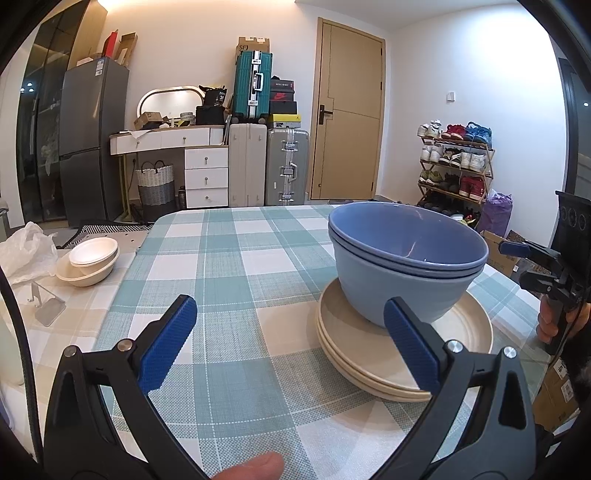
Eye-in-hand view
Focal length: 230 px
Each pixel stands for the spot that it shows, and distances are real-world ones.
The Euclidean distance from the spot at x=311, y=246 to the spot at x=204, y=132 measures 1.501 m.
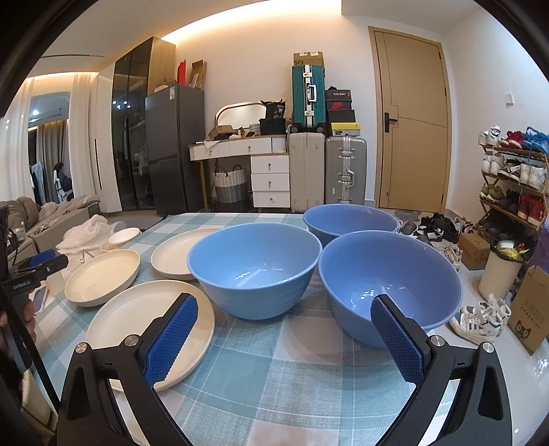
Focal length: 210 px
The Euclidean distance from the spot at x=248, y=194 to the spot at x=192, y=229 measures 1.563 m.
